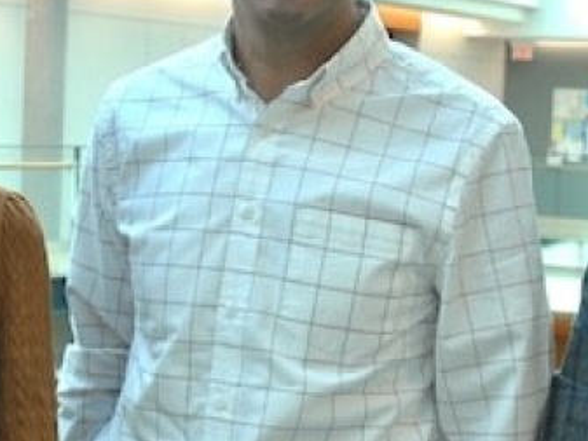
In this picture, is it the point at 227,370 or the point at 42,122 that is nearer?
the point at 227,370

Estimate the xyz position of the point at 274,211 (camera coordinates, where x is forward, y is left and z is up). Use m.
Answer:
(1.92, 0.02, 0.01)

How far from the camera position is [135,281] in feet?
6.64

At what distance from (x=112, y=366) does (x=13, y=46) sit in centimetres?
1360

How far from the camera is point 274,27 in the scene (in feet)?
6.27

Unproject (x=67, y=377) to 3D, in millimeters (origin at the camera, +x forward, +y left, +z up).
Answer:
(2207, 334, -231)

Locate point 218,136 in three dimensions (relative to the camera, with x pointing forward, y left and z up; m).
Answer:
(1.99, 0.10, 0.11)

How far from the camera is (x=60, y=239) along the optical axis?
7.59m

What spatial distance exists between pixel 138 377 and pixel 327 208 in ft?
1.16

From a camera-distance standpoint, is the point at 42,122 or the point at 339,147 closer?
the point at 339,147

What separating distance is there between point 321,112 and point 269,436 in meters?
0.43

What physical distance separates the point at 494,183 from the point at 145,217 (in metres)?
0.47

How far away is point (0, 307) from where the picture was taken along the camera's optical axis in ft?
5.48

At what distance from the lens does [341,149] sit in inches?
76.3

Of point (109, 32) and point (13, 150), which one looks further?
point (109, 32)

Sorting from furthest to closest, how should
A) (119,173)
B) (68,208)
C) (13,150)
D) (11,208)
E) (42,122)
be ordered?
(42,122), (13,150), (68,208), (119,173), (11,208)

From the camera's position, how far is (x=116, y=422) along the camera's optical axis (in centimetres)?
208

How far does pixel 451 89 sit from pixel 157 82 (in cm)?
42

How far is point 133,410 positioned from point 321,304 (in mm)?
326

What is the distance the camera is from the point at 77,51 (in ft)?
53.5

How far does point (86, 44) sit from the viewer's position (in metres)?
16.4

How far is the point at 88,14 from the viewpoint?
16.4 metres

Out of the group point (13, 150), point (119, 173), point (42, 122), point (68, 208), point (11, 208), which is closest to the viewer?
point (11, 208)
